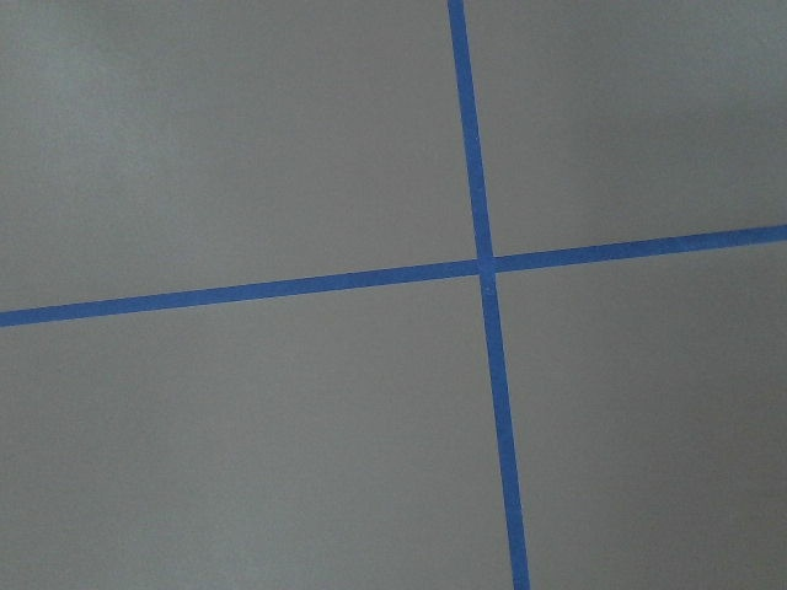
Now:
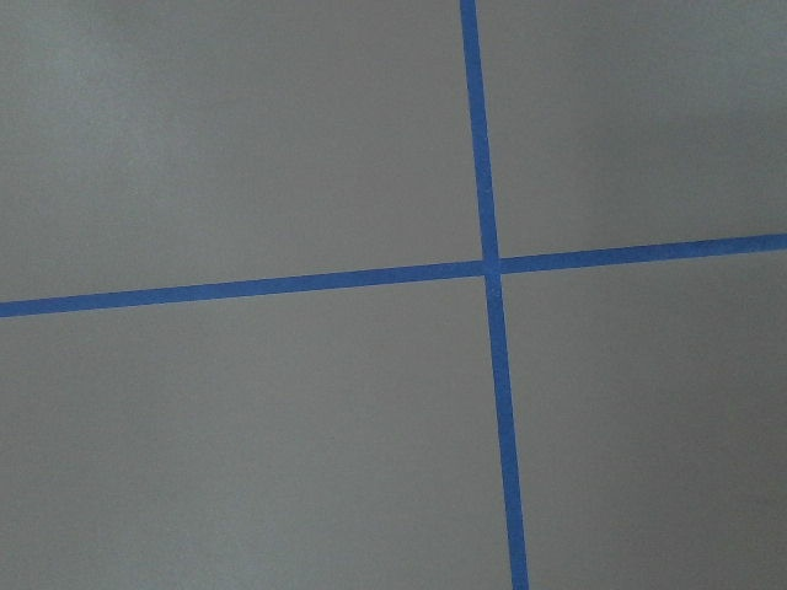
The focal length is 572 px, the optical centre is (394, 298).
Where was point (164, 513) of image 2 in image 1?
[165, 518]
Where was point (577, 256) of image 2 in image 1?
[571, 253]
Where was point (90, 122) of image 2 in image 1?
[83, 131]
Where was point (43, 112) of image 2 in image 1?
[36, 122]
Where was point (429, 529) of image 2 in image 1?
[430, 529]
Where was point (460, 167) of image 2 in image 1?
[452, 167]
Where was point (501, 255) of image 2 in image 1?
[495, 253]
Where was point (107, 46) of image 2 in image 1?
[98, 54]
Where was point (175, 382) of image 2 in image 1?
[173, 388]
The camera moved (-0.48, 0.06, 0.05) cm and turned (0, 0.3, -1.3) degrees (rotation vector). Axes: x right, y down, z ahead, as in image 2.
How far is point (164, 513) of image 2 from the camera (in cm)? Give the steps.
Same point in image 1: (165, 518)
Lens distortion: small
Without the rotation = (165, 518) rotated by (0, -0.3, 1.3) degrees = (157, 513)
Parallax in x = 157 - 164 = -7 px, too small to triangulate
Depth: about 37.1 cm
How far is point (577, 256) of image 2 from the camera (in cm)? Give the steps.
Same point in image 1: (571, 253)
Lens distortion: small
Without the rotation = (571, 253) rotated by (0, -0.3, 1.3) degrees = (569, 257)
Parallax in x = 569 - 577 = -8 px, too small to triangulate
Depth: about 35.5 cm
